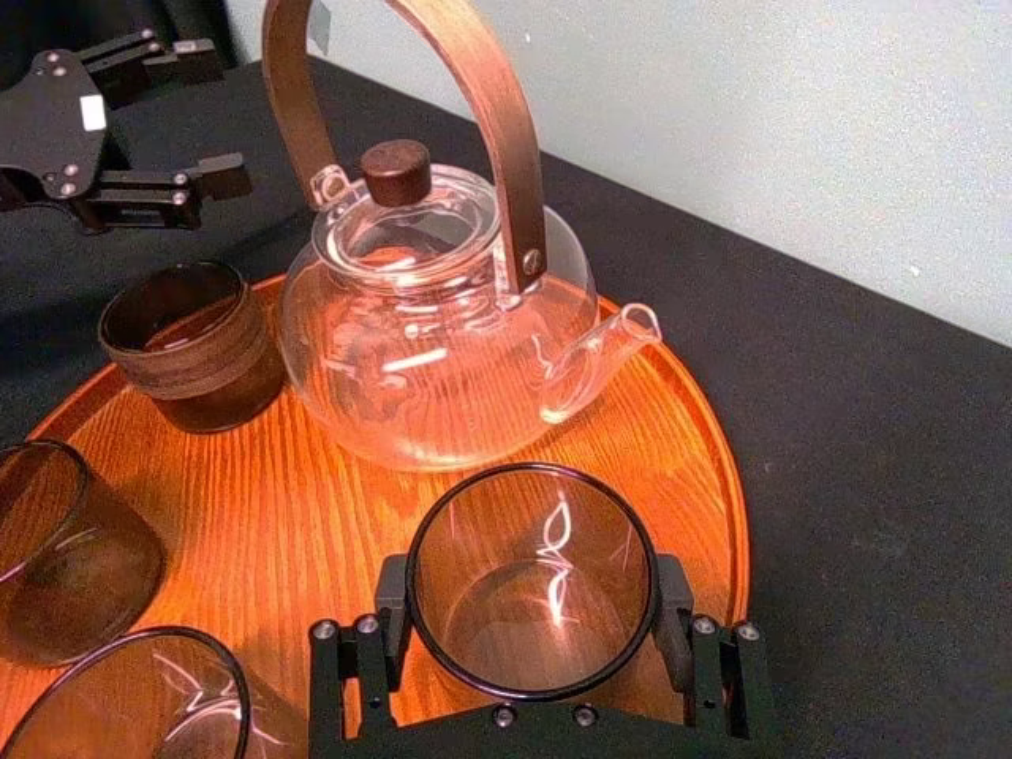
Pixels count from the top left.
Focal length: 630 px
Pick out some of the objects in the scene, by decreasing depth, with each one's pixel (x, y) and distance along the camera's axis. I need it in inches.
- brown banded glass cup: [195, 339], 10.7 in
- round wooden tray: [268, 527], 10.6 in
- glass teapot: [434, 317], 9.1 in

